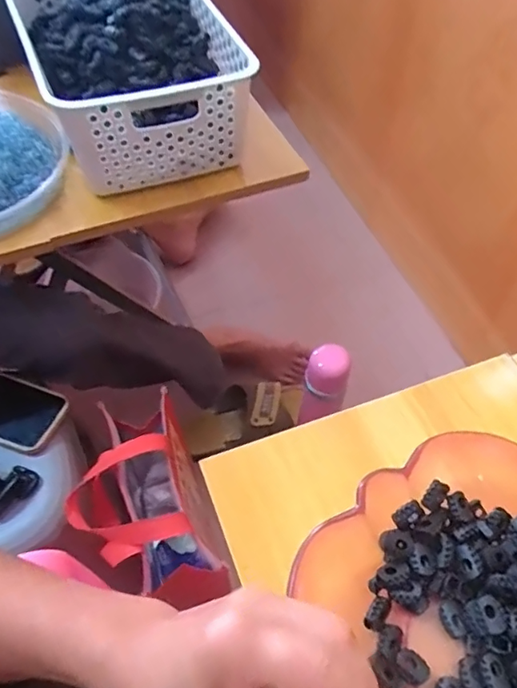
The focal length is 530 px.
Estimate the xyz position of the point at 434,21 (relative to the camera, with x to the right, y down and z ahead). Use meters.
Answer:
(0.293, -0.533, 0.889)

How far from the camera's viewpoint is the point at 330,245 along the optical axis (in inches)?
49.21

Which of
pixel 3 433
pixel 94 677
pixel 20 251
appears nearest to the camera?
pixel 94 677

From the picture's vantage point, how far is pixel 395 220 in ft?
4.12

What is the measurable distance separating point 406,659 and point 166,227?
0.94m

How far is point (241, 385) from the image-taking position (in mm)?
954

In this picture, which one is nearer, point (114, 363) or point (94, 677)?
point (94, 677)

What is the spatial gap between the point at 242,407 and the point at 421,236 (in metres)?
0.62

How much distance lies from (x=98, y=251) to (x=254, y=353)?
0.39m

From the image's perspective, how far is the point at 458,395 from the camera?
0.45 m

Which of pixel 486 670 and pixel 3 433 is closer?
pixel 486 670

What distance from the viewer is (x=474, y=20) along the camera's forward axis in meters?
0.86

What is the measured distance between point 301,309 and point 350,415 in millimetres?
847

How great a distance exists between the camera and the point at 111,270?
1176 mm

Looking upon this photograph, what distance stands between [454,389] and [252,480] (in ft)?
0.62

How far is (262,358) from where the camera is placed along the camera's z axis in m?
0.99

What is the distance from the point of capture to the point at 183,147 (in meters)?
0.55

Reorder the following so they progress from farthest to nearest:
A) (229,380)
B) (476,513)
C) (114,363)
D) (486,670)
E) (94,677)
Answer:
(229,380), (114,363), (476,513), (486,670), (94,677)

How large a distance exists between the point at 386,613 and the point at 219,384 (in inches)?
23.89

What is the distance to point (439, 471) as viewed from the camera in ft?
1.18

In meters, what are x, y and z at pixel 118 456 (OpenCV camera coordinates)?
(-0.155, 0.127, 0.599)

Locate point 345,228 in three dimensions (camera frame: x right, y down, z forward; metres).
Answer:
(0.204, -0.267, 1.242)

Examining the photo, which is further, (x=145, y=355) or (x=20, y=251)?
(x=145, y=355)
